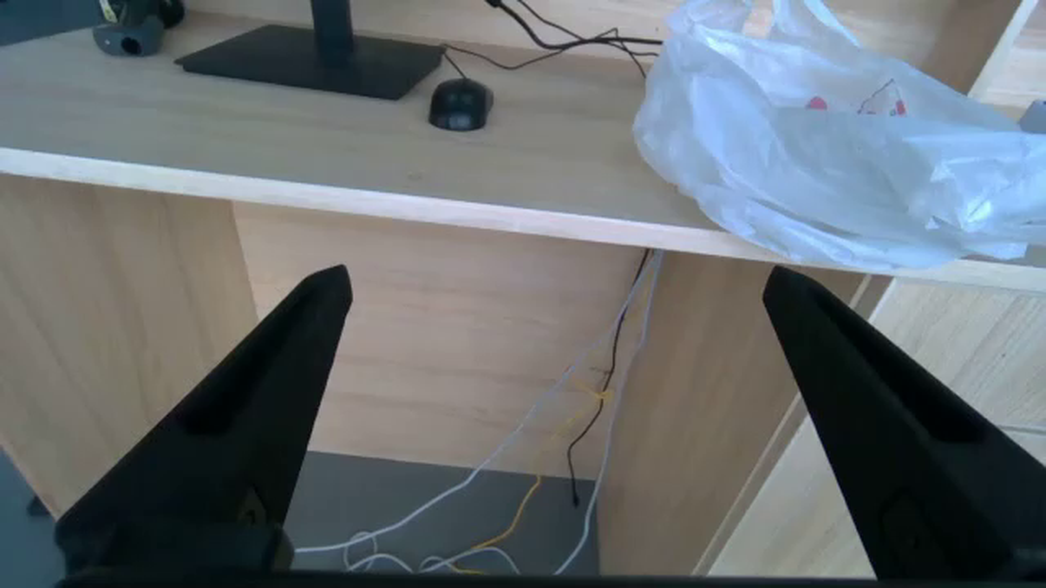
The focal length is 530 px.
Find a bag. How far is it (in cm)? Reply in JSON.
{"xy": [819, 139], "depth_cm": 27.0}
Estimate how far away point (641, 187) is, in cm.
35.1
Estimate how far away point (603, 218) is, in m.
0.29
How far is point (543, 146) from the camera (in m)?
0.43
